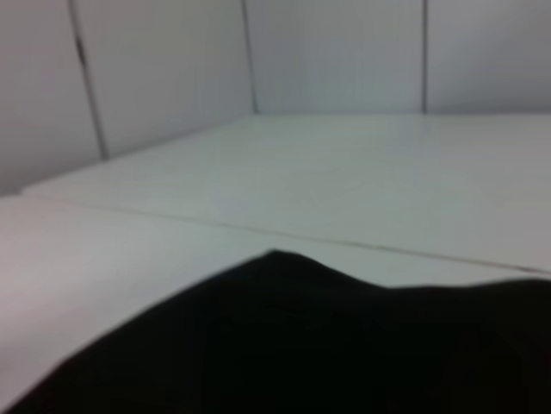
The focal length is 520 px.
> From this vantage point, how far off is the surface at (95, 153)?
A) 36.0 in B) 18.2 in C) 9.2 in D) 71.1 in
A) 36.0 in
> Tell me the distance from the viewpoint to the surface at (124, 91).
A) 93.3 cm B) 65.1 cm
A) 93.3 cm
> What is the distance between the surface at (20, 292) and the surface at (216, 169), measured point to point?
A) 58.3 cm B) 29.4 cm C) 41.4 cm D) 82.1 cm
C) 41.4 cm
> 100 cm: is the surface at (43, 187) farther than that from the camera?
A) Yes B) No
B) No
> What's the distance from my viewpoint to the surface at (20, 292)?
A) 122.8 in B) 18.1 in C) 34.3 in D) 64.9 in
B) 18.1 in
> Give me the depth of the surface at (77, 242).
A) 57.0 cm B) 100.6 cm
A) 57.0 cm
